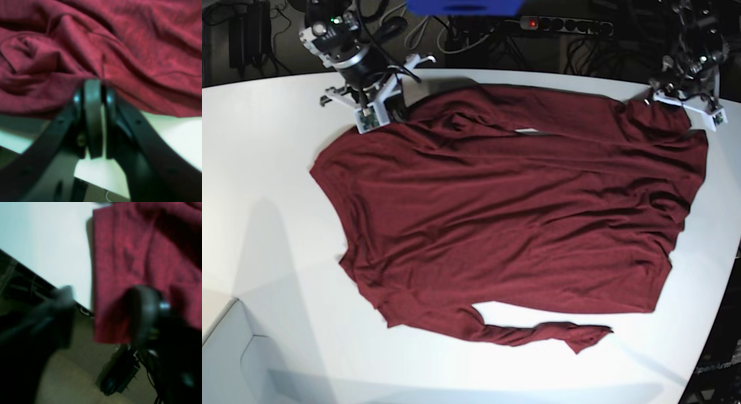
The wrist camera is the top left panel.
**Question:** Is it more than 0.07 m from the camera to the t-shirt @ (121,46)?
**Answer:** Yes

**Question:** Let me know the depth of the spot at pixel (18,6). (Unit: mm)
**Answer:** About 178 mm

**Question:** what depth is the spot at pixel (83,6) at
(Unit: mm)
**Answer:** About 171 mm

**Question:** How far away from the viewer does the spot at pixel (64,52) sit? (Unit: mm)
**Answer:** About 160 mm

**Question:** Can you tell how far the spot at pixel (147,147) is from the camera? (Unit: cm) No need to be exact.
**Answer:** About 7 cm

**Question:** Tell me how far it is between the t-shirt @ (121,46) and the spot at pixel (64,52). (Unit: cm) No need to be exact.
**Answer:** About 5 cm

